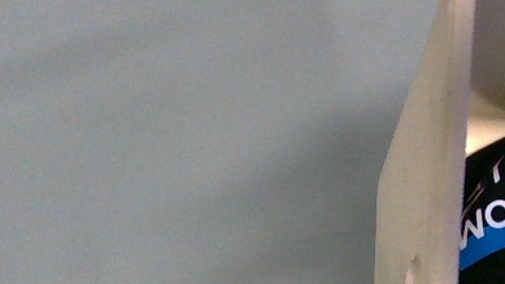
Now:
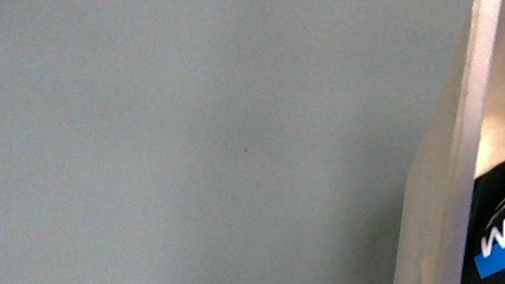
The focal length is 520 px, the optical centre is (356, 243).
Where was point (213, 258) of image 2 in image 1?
[197, 153]
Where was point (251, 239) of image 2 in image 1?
[232, 131]
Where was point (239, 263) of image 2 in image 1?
[223, 156]
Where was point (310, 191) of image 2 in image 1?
[287, 79]
